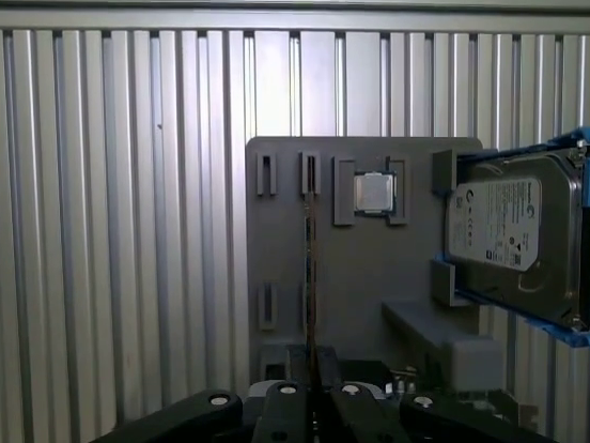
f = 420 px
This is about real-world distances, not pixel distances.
Quick check: how far is pixel <92, 428> from pixel <79, 234>? Around 6.7 inches
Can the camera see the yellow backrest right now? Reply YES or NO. NO
How far is pixel <539, 97> from pixel <459, 373>? Around 10.9 inches
At which pixel can you see a small square chip, and how far away, in inches? Don't guess: give "NOT_FOUND" if it isn't shown. <373, 192>, 14.1 inches
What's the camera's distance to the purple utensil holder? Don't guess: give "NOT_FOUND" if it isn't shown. NOT_FOUND
